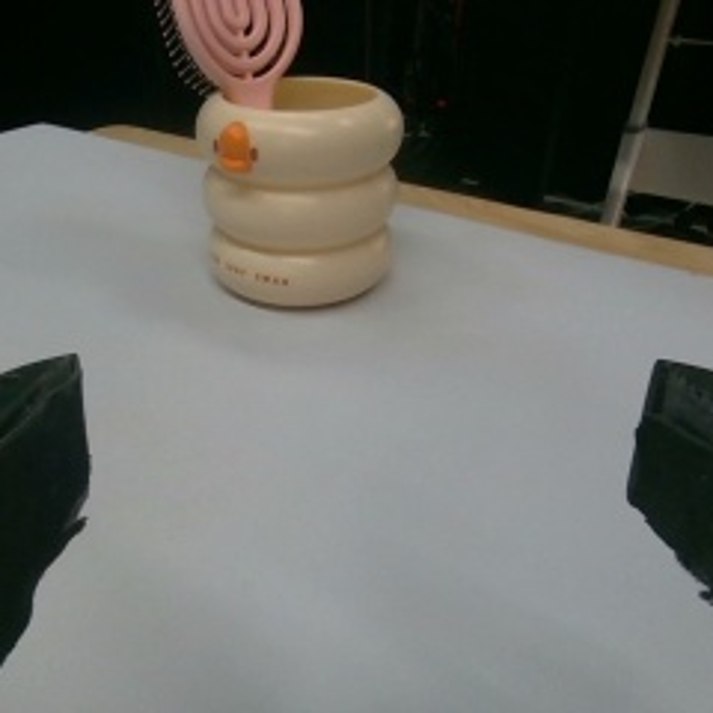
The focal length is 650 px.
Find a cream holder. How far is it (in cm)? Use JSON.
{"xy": [301, 185], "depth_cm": 29.8}
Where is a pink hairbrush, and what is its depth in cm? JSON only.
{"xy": [230, 37], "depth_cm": 29.2}
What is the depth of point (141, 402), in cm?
27.5
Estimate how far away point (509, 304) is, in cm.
34.2
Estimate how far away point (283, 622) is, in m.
0.188
